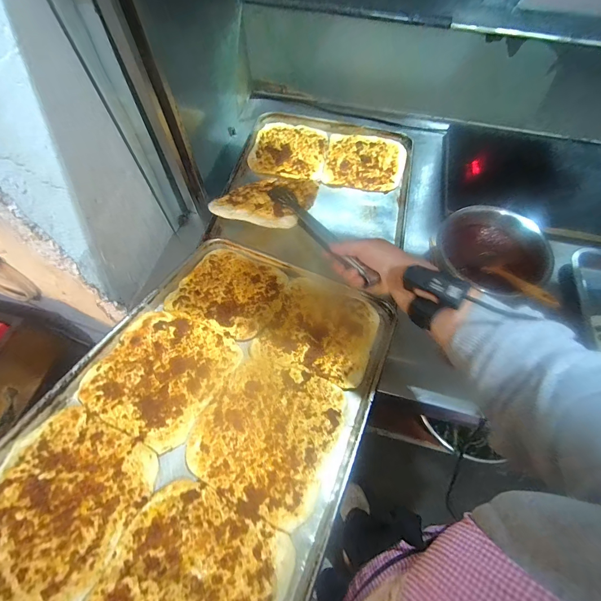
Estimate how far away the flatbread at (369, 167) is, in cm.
78.3
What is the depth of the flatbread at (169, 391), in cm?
48.6
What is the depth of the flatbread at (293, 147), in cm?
79.9
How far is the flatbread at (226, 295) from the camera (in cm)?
59.1
